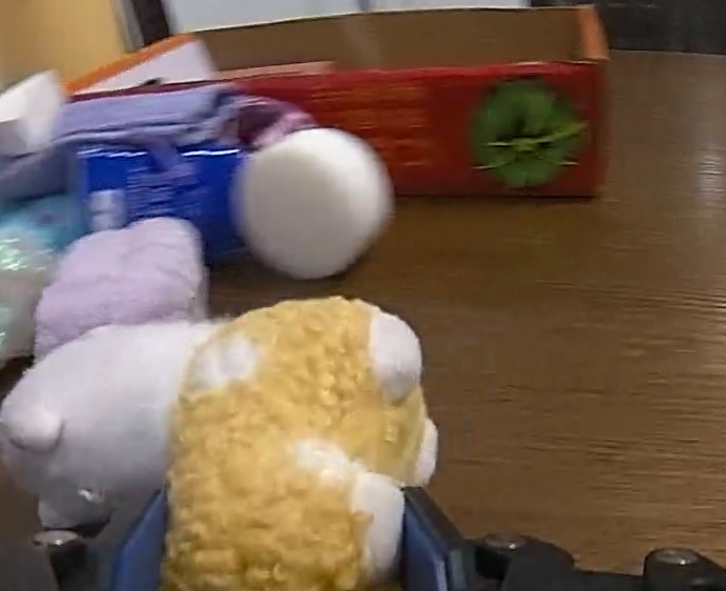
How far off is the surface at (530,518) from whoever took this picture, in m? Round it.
Its depth is about 0.20 m.
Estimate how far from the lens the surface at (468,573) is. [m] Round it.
Looks like 0.10 m.
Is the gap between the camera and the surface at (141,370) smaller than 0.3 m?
Yes
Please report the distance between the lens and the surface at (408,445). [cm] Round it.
The depth is 15 cm.
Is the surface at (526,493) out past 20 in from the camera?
No
